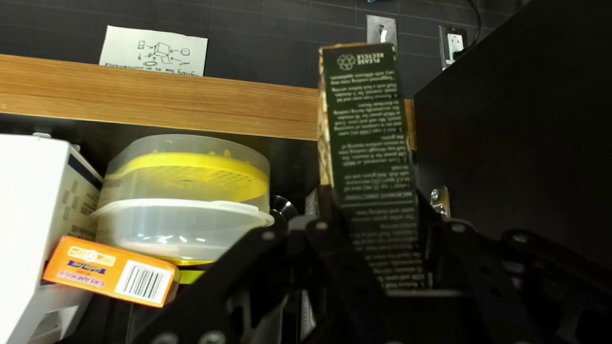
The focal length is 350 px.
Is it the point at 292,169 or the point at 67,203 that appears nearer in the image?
the point at 67,203

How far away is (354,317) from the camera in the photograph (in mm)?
75

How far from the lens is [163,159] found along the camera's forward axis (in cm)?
33.3

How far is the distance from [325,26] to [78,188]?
55.4 cm

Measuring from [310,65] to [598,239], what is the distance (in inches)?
23.40

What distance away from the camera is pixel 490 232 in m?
0.238

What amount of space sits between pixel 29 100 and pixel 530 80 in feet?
1.287

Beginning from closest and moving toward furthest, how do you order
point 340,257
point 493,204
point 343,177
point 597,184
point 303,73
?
point 340,257 < point 343,177 < point 597,184 < point 493,204 < point 303,73

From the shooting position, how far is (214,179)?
0.340 m

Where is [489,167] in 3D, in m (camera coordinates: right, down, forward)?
(0.129, -0.003, 0.247)

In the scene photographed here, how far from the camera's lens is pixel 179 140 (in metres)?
0.336

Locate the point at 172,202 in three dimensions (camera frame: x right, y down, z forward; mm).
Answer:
(-118, 27, 310)

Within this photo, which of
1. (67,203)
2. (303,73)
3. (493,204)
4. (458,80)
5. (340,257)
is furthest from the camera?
(303,73)

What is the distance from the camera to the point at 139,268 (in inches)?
12.81

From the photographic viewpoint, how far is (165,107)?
0.328 meters

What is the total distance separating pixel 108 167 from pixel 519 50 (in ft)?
1.367

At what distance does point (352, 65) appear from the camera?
6.02 inches

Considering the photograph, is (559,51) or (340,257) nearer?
(340,257)

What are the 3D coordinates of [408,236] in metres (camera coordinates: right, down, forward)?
(0.039, 0.025, 0.135)

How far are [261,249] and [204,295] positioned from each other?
24 millimetres

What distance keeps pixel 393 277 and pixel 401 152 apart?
49 mm

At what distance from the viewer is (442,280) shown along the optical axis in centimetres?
12.3

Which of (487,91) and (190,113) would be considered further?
(190,113)
